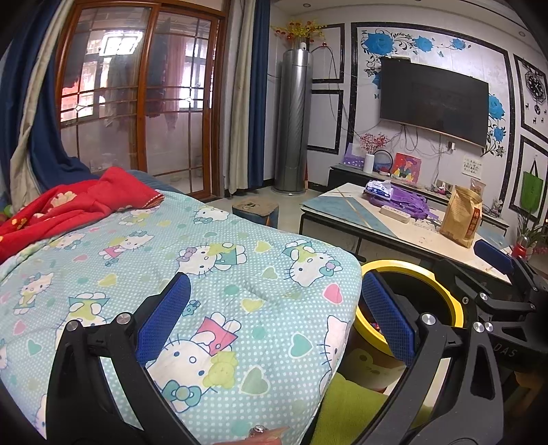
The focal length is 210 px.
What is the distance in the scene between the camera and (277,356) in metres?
0.182

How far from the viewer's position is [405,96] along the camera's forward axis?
1.596m

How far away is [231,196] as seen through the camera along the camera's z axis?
2.352 metres

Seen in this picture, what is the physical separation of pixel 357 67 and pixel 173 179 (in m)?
2.425

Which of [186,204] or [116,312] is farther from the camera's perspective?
[186,204]

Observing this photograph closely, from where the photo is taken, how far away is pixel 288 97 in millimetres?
2150

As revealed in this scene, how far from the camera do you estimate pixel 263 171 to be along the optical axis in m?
2.468

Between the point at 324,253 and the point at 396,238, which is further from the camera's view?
the point at 396,238

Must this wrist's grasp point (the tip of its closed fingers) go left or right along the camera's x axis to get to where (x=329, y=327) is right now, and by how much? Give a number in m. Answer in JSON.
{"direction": "right", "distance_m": 0.067}

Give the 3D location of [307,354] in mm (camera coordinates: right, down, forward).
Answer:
(36, 144, 188)

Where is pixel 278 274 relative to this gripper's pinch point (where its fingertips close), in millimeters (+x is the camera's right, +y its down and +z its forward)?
(7, 52, 191)

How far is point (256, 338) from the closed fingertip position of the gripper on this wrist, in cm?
11.9

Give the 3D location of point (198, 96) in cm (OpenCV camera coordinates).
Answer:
(-77.8, -125.6, 181.4)

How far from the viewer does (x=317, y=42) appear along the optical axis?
6.540ft

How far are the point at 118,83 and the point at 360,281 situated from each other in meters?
2.063

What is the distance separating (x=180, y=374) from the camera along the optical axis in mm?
149

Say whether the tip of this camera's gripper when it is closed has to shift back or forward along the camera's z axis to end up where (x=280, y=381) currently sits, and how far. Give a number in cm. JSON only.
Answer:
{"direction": "forward", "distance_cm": 2.5}

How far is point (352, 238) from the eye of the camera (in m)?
0.880

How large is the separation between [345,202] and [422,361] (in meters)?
1.114

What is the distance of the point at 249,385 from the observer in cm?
14.9

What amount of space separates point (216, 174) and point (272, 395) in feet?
7.505

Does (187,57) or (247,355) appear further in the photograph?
(187,57)

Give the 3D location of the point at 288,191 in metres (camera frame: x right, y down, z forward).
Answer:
(0.185, -0.321, 2.549)

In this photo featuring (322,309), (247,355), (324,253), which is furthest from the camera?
(324,253)

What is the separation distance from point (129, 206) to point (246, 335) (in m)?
0.486

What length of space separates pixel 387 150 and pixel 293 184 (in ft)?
3.914

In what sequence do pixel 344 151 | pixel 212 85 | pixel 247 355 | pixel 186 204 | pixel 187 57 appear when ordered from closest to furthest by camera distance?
pixel 247 355 < pixel 186 204 < pixel 187 57 < pixel 212 85 < pixel 344 151
